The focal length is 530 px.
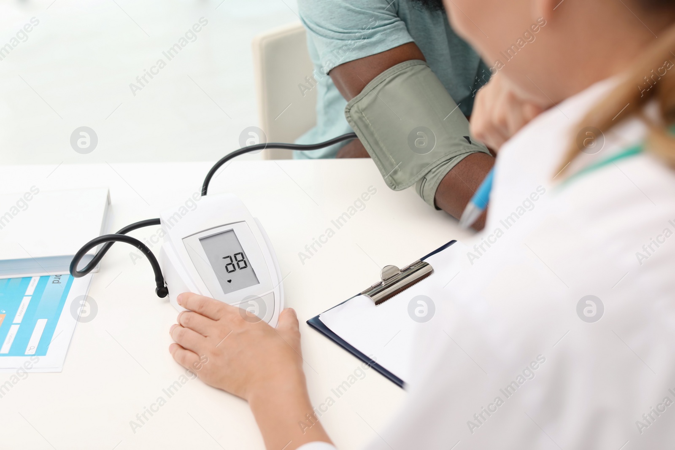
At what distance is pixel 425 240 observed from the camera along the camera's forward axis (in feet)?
2.64

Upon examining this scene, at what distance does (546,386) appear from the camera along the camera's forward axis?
1.04ft

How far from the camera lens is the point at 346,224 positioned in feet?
2.72

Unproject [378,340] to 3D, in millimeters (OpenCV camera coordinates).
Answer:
(49, 138, 628)

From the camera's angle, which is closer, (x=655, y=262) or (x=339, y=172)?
(x=655, y=262)

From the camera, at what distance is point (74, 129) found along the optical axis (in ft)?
7.61

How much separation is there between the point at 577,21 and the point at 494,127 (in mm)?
272

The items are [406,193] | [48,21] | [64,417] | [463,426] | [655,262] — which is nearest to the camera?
[655,262]

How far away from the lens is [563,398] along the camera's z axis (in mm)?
322

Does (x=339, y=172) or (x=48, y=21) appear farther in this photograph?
(x=48, y=21)

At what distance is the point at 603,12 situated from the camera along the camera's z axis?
0.99 feet

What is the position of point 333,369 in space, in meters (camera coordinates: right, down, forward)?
(0.00, 0.17, 0.62)

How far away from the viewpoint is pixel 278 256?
30.2 inches

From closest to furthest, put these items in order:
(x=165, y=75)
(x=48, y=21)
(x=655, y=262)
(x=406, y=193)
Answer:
1. (x=655, y=262)
2. (x=406, y=193)
3. (x=165, y=75)
4. (x=48, y=21)

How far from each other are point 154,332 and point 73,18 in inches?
133

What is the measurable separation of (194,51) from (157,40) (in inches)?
11.0

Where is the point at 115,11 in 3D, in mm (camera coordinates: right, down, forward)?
(-1466, -1412, 3480)

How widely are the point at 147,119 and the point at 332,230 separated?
190 cm

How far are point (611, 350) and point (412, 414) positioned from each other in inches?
5.0

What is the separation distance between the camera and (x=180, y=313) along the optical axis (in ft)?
2.13

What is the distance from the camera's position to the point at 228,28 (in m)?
3.27

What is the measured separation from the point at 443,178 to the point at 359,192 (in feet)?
0.48

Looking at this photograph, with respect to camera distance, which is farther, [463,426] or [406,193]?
[406,193]
